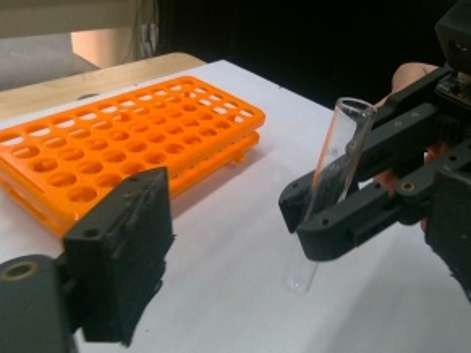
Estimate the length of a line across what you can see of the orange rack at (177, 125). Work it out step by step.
True size ≈ 24.8 cm
Edges: (5, 190), (260, 112)
Apparent size = √((260 − 5)² + (190 − 112)²) = 267 px
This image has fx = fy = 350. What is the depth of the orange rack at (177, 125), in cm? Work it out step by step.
Distance from the camera = focal length × true size / apparent size = 350 × 24.8 / 267 = 32.5 cm
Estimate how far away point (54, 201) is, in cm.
23.5
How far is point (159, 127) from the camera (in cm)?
33.3
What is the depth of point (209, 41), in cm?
142.5
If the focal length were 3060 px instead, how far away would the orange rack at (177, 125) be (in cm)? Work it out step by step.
Distance from the camera = focal length × true size / apparent size = 3060 × 24.8 / 267 = 284.2 cm
